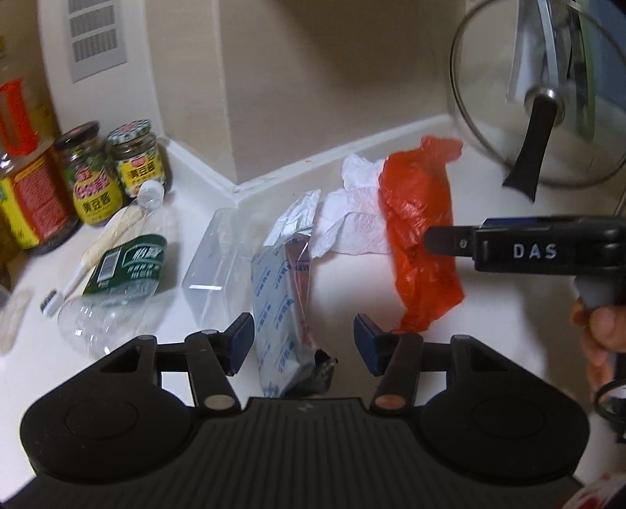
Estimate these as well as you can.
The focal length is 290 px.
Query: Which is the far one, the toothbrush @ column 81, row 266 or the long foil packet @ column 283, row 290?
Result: That would be the toothbrush.
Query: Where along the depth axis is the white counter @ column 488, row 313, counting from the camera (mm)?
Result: It's roughly 209 mm from the lens.
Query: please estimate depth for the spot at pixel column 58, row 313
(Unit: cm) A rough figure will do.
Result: Its depth is about 21 cm.
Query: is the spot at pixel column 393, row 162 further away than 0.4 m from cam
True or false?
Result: false
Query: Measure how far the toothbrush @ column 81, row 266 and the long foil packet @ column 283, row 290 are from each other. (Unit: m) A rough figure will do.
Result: Close to 0.24 m.
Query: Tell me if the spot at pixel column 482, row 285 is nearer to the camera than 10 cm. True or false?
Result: false
